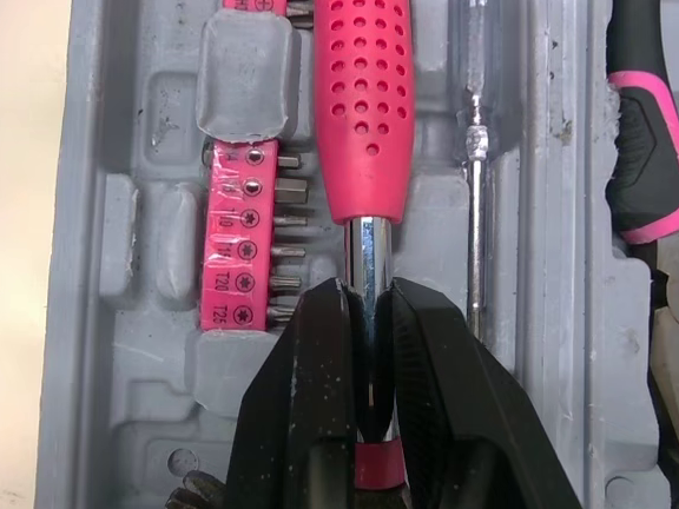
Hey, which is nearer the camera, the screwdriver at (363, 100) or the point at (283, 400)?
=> the point at (283, 400)
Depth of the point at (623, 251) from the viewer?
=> 11.9 cm
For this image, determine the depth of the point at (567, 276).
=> 11.0 cm
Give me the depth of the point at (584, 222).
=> 11.2 cm
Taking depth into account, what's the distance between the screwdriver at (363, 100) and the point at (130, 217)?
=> 6.1 cm
